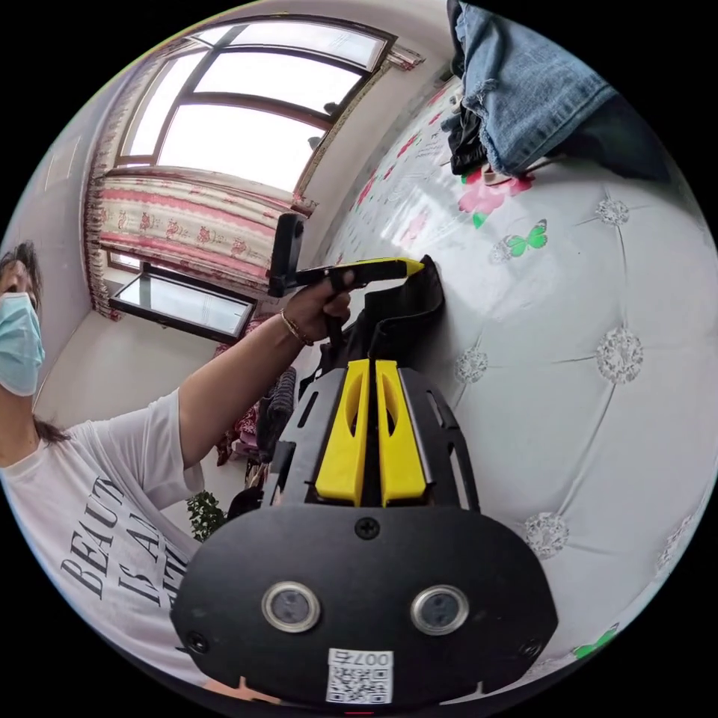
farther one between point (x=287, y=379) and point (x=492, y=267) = point (x=287, y=379)
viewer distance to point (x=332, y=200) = 131.6 centimeters
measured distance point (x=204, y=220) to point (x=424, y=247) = 191.1 centimeters
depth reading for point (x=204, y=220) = 118.9 centimeters
